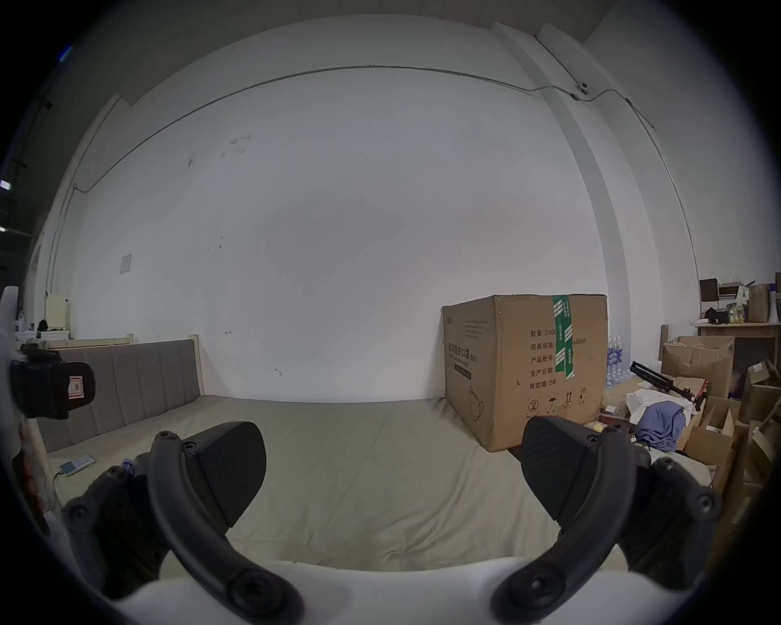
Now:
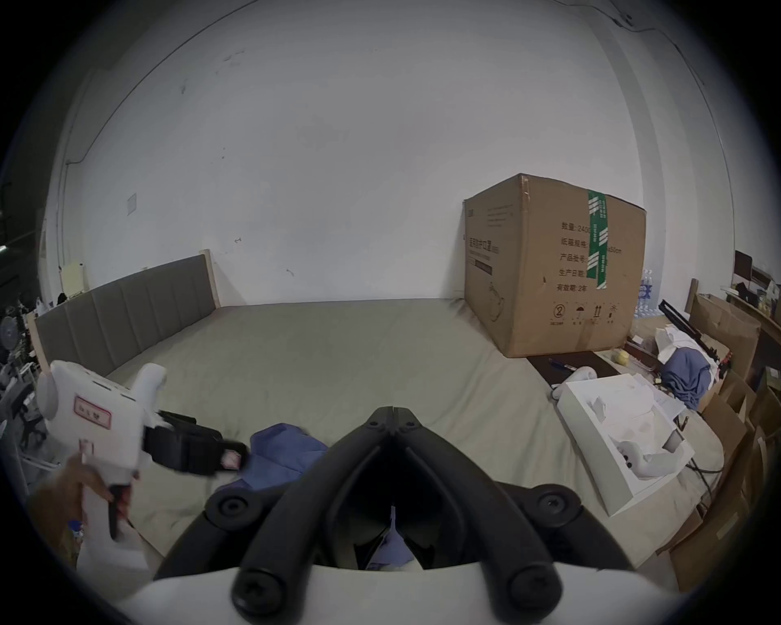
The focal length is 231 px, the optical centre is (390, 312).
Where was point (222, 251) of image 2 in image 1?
[211, 339]
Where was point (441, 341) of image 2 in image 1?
[428, 443]
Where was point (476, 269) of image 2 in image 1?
[456, 372]
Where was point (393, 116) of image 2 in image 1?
[379, 227]
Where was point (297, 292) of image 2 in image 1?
[284, 391]
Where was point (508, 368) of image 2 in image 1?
[492, 461]
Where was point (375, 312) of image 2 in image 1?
[363, 416]
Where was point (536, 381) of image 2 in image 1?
[518, 469]
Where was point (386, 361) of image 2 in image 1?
[380, 466]
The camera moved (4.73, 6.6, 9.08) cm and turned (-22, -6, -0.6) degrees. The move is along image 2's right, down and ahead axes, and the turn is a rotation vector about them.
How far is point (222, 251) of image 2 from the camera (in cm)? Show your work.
Match in image 1: (211, 339)
Lens distortion: too large to triangulate
Estimated depth ≈ 116.2 cm
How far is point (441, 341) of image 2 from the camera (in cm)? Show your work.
Match in image 1: (428, 443)
Lens distortion: too large to triangulate
Estimated depth ≈ 71.9 cm
